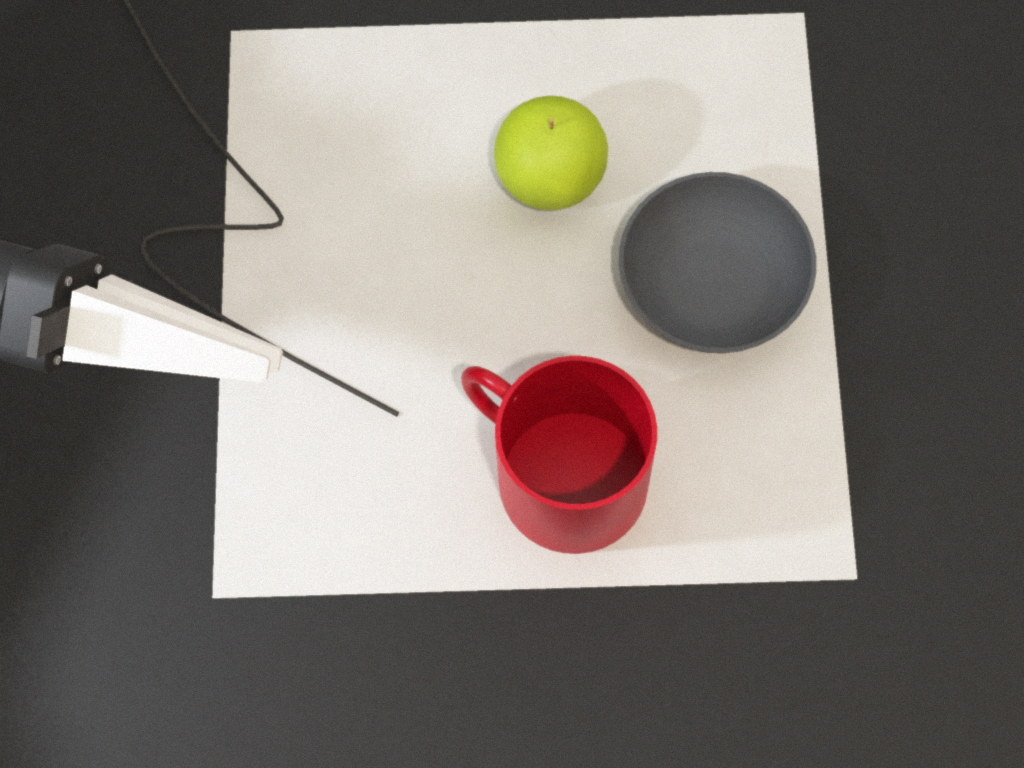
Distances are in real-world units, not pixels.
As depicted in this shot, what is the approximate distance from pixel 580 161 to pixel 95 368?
0.33m

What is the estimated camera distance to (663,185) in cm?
111.8

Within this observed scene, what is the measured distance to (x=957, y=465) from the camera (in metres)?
1.09

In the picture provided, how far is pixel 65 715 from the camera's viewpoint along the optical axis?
1044 millimetres

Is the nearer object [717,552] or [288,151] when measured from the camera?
[717,552]

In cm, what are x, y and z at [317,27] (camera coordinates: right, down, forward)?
(-13.0, -23.8, 120.0)

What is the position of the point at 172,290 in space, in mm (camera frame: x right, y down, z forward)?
(-214, -59, 1136)

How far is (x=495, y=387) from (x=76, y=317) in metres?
0.26

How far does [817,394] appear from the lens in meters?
1.10

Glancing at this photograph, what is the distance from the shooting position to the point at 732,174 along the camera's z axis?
1.12 metres

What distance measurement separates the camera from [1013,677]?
1.04 m

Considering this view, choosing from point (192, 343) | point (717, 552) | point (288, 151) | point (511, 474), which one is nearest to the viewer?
point (192, 343)

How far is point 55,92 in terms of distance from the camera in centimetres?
118.6

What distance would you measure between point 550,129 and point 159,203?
26.0 centimetres

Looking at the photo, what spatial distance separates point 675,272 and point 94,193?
37.7 centimetres

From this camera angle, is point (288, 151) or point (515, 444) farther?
point (288, 151)

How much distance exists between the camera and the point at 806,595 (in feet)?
3.48
